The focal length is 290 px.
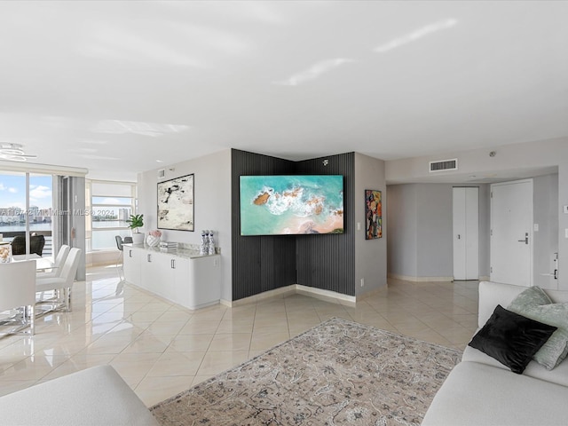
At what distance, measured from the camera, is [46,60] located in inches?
72.9

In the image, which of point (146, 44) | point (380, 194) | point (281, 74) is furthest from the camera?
point (380, 194)

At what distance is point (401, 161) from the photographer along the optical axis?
511cm

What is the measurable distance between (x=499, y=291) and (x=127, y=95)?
348 cm

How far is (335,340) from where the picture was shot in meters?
3.20

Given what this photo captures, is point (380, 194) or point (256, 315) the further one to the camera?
point (380, 194)

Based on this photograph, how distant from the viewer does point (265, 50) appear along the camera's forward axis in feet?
5.74

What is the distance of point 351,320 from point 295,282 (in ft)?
5.72

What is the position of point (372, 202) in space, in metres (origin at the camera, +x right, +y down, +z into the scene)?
(1.52, -0.18, 4.97)

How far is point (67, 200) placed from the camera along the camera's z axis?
626 cm

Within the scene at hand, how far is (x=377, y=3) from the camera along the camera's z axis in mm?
1395

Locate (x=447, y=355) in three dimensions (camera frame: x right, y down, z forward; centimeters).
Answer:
(160, 139, 282)

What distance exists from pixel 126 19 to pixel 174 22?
0.23m

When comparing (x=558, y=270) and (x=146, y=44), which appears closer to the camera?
(x=146, y=44)

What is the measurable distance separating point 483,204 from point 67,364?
709cm

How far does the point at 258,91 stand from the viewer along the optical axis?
233 centimetres

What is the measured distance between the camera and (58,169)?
5785 mm

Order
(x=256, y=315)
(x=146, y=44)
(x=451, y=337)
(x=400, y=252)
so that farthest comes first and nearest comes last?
1. (x=400, y=252)
2. (x=256, y=315)
3. (x=451, y=337)
4. (x=146, y=44)

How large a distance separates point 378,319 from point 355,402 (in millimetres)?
1907

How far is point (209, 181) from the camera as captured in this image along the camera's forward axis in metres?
4.74

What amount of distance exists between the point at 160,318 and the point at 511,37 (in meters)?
4.50

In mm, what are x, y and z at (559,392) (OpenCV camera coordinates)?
(1481, 966, 1555)

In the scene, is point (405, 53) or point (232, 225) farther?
point (232, 225)
